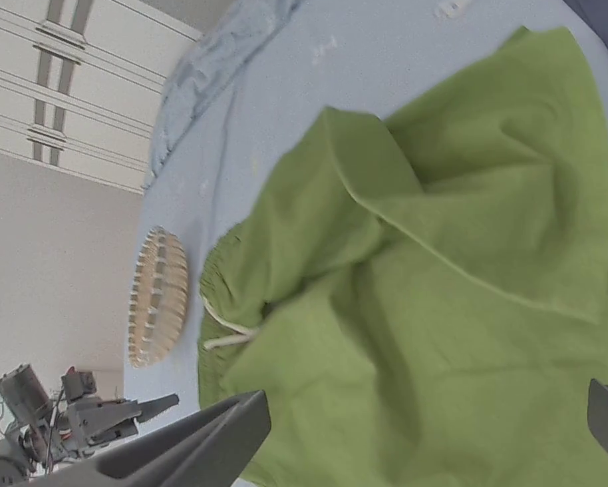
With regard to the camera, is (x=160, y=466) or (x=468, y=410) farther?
(x=468, y=410)

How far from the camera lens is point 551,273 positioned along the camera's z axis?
0.468 ft

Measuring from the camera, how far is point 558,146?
16.4 centimetres

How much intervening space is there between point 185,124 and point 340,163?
944mm

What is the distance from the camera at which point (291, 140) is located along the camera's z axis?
0.469 m

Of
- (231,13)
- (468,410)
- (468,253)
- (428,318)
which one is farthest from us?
(231,13)

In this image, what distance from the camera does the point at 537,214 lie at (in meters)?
0.157

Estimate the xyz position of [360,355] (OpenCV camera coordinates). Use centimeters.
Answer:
(4.0, 8.5, 25.4)

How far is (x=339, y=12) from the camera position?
0.462m

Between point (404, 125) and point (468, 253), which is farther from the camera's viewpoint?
point (404, 125)

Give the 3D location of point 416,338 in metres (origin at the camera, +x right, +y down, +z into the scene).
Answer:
(0.078, 0.070, 0.237)

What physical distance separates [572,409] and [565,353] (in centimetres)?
3.2

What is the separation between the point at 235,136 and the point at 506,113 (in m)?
0.555

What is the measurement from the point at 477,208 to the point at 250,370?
0.315 metres

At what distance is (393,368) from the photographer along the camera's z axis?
0.248 m

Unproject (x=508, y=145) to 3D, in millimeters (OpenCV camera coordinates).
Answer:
(120, -60, 177)

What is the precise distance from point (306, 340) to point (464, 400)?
0.497 ft

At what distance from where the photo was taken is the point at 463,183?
0.198 meters

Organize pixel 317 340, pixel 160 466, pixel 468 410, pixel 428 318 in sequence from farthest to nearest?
1. pixel 317 340
2. pixel 428 318
3. pixel 468 410
4. pixel 160 466

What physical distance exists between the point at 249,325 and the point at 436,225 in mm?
273

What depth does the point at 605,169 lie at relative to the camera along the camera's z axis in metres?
0.139

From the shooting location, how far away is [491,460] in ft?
0.558

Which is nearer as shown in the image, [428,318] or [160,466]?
[160,466]
